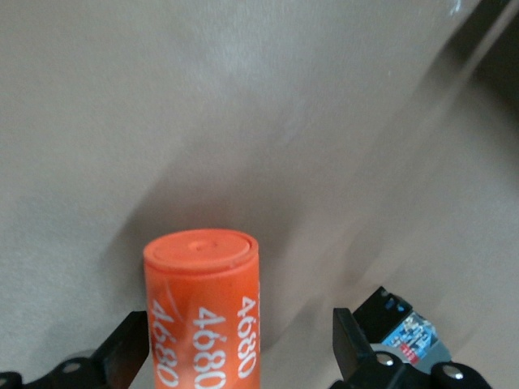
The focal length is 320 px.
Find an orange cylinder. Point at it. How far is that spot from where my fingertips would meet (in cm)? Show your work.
Where the fingertips would meet: at (242, 316), depth ≈ 16.4 cm
Orange cylinder: at (200, 271), depth ≈ 11.0 cm
Ahead = object depth - fingertip depth = 11.0 - 16.4 = -5.4 cm
Right of the fingertips ≈ -1.1 cm
Down from the fingertips ≈ -3.6 cm
Straight-line distance = sqrt(ahead^2 + right^2 + down^2) = sqrt((-5.4)^2 + (-1.1)^2 + (-3.6)^2) = 6.6 cm
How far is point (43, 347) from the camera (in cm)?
14.6
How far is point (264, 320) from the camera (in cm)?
16.6
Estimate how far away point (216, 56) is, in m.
0.14
